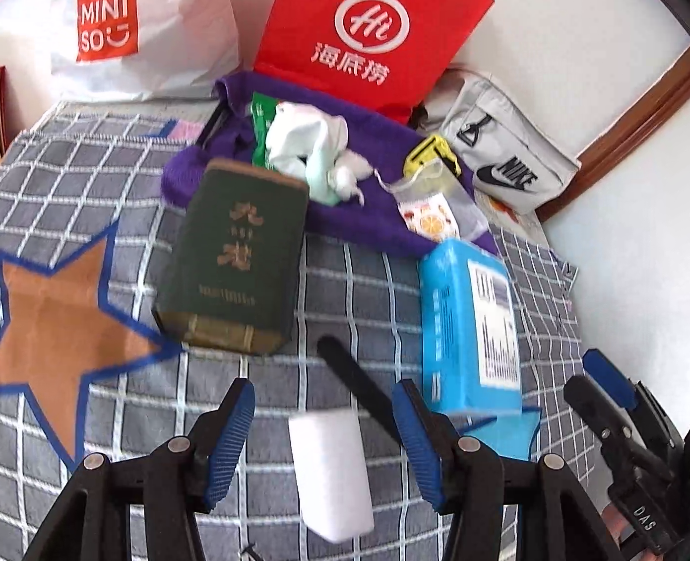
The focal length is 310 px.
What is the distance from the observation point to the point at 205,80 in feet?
0.898

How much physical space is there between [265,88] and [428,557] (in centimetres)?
52.9

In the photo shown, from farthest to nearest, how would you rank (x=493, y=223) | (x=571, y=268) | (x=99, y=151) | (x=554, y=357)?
(x=571, y=268), (x=493, y=223), (x=554, y=357), (x=99, y=151)

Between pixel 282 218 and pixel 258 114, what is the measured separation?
15.9 cm

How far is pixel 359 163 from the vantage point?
0.316m

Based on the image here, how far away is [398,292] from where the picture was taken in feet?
0.946

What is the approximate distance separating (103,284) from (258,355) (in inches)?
5.17

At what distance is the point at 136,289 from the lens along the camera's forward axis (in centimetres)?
18.3

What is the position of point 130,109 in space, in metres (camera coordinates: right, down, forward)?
(-0.241, -0.208, 0.248)

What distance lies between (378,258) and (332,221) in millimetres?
66

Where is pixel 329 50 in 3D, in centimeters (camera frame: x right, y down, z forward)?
(-1.3, -28.2, 29.4)

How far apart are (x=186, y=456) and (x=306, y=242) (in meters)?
0.221

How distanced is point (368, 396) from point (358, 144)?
301mm

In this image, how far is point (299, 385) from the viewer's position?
0.208m

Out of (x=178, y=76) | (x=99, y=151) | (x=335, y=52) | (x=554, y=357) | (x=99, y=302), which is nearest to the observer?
(x=99, y=302)

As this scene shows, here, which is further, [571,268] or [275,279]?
[571,268]

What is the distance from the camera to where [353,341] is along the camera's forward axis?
24.4cm

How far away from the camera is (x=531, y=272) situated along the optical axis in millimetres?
453

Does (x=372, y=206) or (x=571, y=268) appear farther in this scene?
(x=571, y=268)

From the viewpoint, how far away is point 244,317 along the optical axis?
0.152 metres

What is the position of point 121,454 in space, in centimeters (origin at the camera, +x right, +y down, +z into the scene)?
(-14.0, 10.7, 13.0)

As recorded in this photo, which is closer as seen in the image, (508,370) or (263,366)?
(263,366)

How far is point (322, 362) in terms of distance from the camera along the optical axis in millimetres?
224
